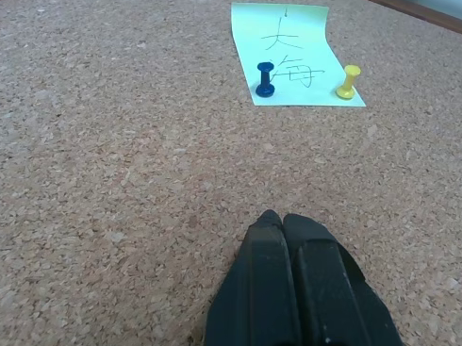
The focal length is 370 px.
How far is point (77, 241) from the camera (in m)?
0.101
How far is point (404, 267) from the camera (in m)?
0.109
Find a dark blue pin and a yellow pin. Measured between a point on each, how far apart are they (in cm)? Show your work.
Dark blue pin: pixel (265, 77), depth ~ 15.2 cm
Yellow pin: pixel (350, 81), depth ~ 15.9 cm
Difference in the image plane ~ 3.7 cm
Depth difference = 15.9 - 15.2 = 0.7 cm
Distance = sqrt(difference in the image plane**2 + depth difference**2) = sqrt(3.7**2 + 0.7**2) = 3.8 cm
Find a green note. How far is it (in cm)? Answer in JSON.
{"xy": [291, 52], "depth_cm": 18.7}
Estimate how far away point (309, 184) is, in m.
0.126
